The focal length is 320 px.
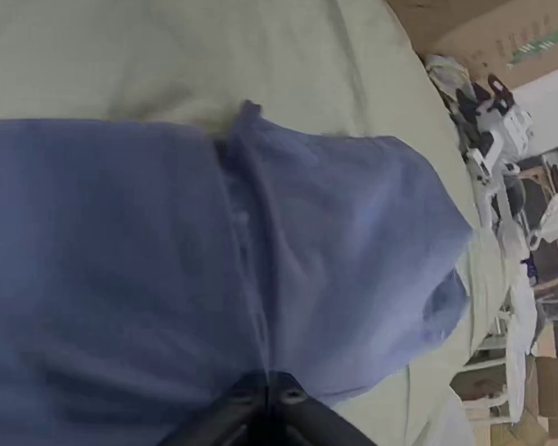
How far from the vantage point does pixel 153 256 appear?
110mm

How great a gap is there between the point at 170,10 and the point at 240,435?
0.712 feet

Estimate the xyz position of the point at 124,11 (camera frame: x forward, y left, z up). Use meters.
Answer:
(0.141, 0.084, 0.120)

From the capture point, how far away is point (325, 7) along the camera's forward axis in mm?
339

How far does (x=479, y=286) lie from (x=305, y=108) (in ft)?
1.282

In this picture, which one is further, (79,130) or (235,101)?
(235,101)

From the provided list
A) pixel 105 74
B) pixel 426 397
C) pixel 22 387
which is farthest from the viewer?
pixel 426 397

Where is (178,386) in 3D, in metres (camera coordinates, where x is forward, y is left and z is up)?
(0.098, 0.035, -0.056)

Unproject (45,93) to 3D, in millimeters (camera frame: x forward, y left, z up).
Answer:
(103, 95, 56)

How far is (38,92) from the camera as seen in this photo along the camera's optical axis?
100 millimetres

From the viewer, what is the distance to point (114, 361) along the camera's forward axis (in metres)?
0.089

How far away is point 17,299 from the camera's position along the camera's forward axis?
0.251 feet

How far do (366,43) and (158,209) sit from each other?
0.401 metres

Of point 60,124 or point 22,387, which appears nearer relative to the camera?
point 22,387

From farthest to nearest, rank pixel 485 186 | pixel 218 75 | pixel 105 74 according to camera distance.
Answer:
pixel 485 186, pixel 218 75, pixel 105 74

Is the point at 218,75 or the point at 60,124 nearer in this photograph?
the point at 60,124

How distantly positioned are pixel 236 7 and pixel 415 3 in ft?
2.282

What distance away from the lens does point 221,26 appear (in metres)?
0.191

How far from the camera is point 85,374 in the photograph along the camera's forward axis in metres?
0.082

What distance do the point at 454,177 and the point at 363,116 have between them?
0.298m

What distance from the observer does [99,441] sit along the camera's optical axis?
0.077 m

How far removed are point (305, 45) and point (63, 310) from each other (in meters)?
0.272

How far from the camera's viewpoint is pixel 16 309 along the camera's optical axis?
7.6 centimetres
